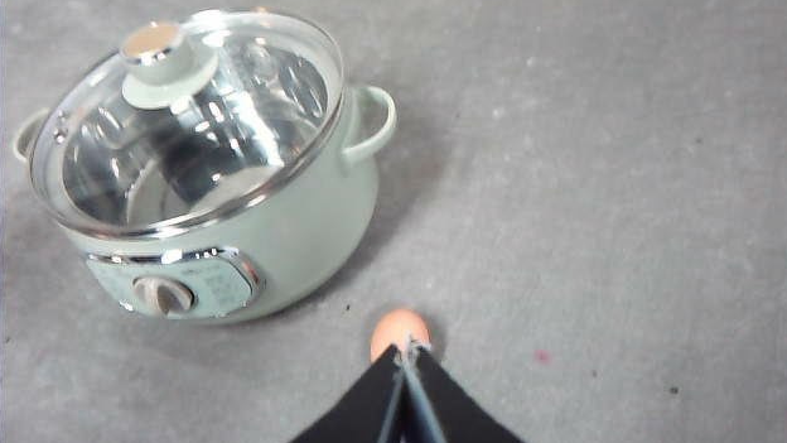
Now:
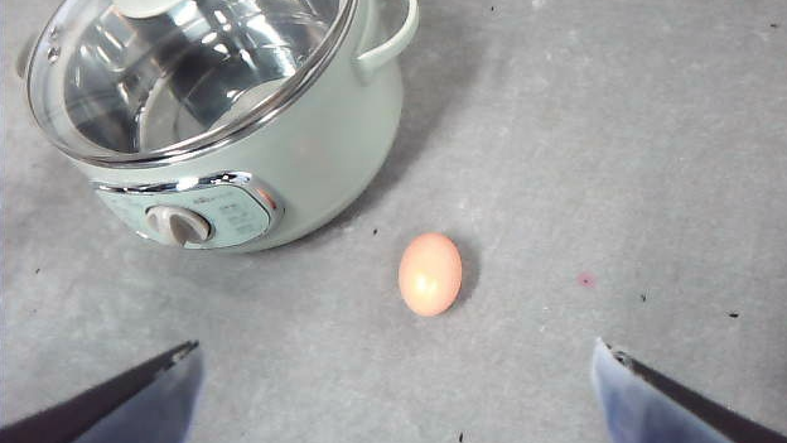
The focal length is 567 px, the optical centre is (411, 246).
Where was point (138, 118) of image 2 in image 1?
[127, 194]
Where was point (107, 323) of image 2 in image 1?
[77, 393]
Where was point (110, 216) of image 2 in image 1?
[88, 287]
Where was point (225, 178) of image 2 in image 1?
[213, 252]
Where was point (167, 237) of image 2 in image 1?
[152, 307]
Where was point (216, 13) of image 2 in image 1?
[210, 105]
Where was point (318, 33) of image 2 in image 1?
[304, 129]
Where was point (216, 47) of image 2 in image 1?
[207, 135]
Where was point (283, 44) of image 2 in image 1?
[270, 137]
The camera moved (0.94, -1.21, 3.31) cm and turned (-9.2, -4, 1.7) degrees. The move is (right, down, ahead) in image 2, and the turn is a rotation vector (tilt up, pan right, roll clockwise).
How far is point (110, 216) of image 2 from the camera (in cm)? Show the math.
In image 1: (88, 287)
Lens distortion: small
With the camera's turn undone = (88, 287) rotated by (9.2, 4, -1.7) degrees = (139, 205)
Parallax in x = 139 − 110 = 29 px
Pixels from centre = 139 − 411 = -272 px
Depth = (focal length × move right − pixels from centre × move ahead) ÷ parallax = (567 × 0.94 − (-272) × 3.31) ÷ 29 = (532.98 − (-900.32)) ÷ 29 = 1433.3 ÷ 29 = 49.4 cm
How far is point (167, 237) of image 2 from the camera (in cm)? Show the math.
In image 1: (152, 307)
Lens distortion: small
With the camera's turn undone = (152, 307) rotated by (9.2, 4, -1.7) degrees = (200, 222)
Parallax in x = 200 − 167 = 33 px
Pixels from centre = 200 − 411 = -211 px
Depth = (focal length × move right − pixels from centre × move ahead) ÷ parallax = (567 × 0.94 − (-211) × 3.31) ÷ 33 = (532.98 − (-698.41)) ÷ 33 = 1231.39 ÷ 33 = 37.3 cm
